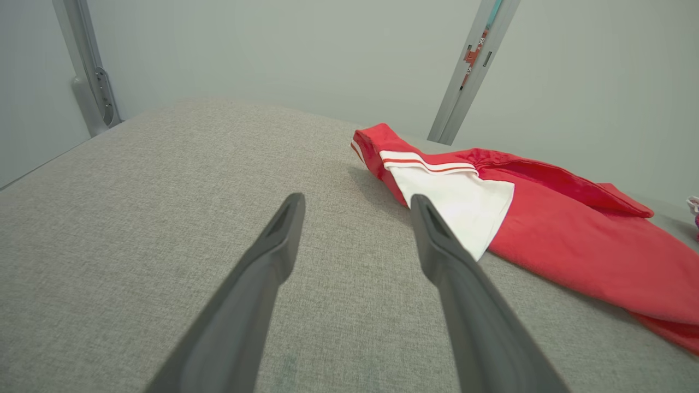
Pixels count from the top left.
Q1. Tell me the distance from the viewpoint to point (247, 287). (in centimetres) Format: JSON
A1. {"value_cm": 6.7}

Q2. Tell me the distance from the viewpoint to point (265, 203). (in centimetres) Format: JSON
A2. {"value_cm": 24.6}

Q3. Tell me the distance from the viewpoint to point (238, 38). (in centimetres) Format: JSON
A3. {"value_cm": 67.0}

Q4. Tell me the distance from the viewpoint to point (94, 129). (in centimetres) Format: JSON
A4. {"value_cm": 71.1}

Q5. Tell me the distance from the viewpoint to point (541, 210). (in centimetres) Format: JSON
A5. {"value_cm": 27.6}

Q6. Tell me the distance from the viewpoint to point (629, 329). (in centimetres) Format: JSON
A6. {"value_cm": 21.0}

